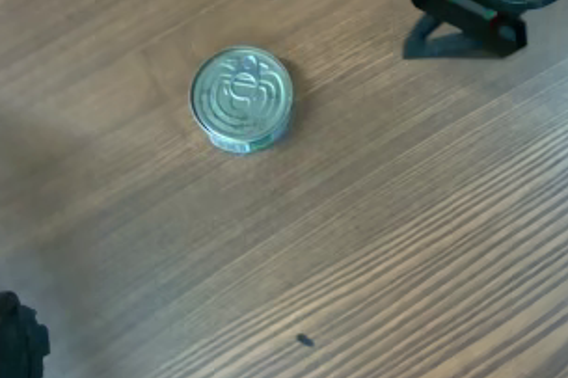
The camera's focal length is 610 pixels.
Would a 30 millimeters slot accommodate the can widthwise? Reply YES or NO.
NO
Camera-to-can range?
Estimated at 443 millimeters.
